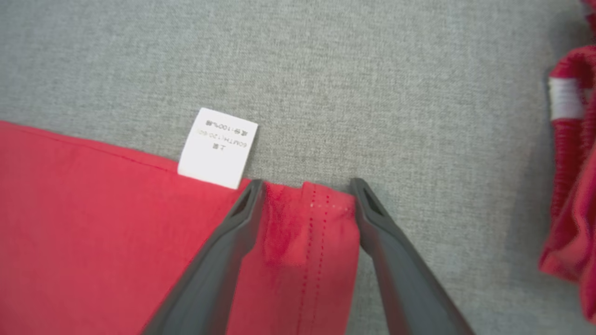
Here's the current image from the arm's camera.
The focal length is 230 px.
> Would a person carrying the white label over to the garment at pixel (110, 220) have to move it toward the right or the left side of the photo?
Left
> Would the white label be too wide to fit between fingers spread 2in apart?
No
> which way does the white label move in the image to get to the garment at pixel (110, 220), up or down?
Down
